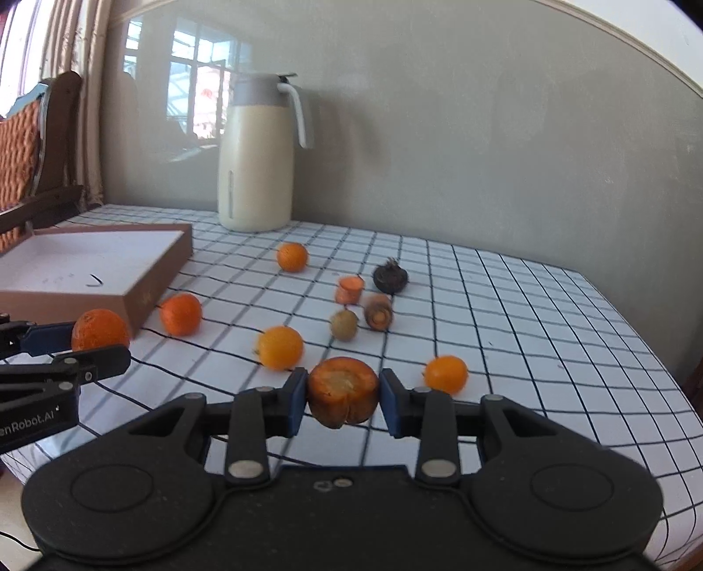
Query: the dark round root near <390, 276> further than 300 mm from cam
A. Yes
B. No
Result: A
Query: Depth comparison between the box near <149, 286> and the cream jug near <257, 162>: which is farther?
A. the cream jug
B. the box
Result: A
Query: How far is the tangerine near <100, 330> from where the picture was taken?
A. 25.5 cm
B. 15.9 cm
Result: B
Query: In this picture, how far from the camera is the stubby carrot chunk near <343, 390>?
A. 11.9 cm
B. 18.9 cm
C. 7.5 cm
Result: A
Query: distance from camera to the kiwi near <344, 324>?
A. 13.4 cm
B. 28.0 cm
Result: B
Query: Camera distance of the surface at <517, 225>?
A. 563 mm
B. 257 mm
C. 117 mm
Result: A
